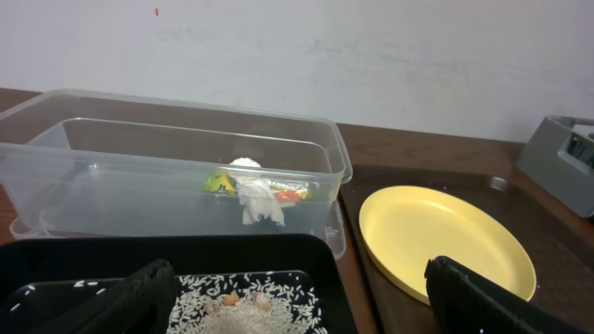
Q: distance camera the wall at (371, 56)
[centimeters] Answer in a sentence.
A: In this image, the depth of the wall at (371, 56) is roughly 55 centimeters.
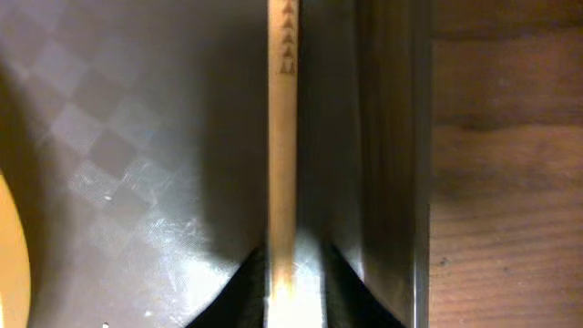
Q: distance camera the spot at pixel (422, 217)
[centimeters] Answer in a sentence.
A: In this image, the depth of the spot at pixel (422, 217) is roughly 9 centimeters.
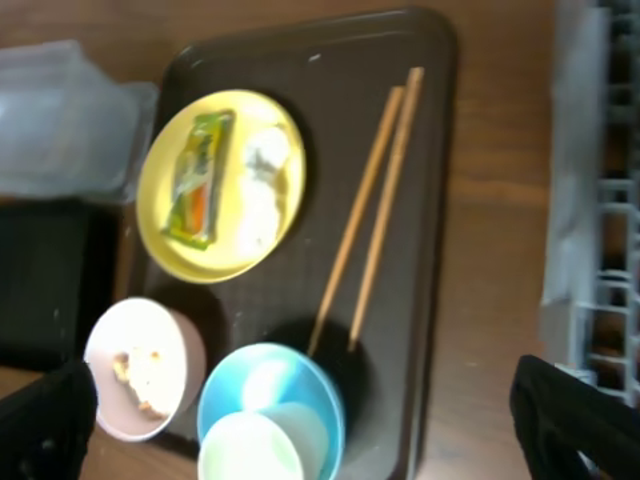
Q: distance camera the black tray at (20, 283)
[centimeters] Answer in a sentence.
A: In this image, the depth of the black tray at (20, 283) is roughly 50 centimeters.
